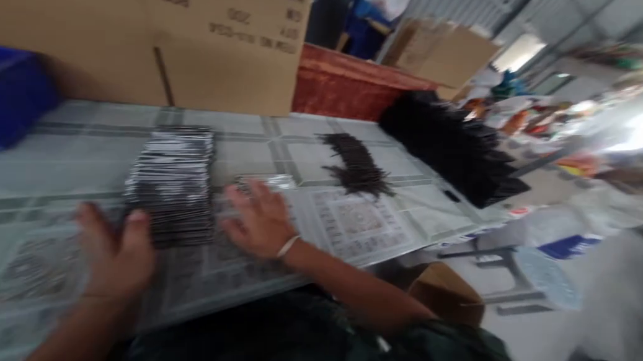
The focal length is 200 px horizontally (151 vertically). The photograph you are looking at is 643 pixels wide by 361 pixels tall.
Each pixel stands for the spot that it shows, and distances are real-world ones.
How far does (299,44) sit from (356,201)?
0.61m

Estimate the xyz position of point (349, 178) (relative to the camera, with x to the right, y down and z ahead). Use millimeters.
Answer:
(82, -10, 565)

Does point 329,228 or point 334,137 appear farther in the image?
point 334,137

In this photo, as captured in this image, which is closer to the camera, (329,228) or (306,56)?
(329,228)

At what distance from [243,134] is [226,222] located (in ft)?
1.25

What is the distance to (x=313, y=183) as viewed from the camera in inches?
20.19

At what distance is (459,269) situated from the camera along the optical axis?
4.705 ft

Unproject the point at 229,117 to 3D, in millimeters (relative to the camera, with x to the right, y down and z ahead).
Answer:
(-287, -264, 627)

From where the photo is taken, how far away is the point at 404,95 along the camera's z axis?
0.77 metres

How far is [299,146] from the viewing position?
62.5 cm

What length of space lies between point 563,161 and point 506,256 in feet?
4.28

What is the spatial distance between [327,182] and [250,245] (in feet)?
0.92

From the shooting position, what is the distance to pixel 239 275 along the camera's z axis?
12.79 inches

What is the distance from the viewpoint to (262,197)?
34.0 centimetres

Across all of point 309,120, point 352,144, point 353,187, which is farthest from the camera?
point 309,120

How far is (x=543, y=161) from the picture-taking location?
613 millimetres

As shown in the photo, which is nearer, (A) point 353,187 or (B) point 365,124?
(A) point 353,187

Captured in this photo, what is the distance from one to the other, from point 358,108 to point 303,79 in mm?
297

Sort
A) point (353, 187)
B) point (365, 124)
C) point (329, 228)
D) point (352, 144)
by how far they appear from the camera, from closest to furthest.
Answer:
point (329, 228), point (353, 187), point (352, 144), point (365, 124)

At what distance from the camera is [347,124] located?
2.733 feet

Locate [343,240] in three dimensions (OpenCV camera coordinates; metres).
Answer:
(0.047, 0.166, 0.419)

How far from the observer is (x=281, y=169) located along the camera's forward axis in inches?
20.61

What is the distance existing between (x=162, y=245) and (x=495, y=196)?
894 millimetres
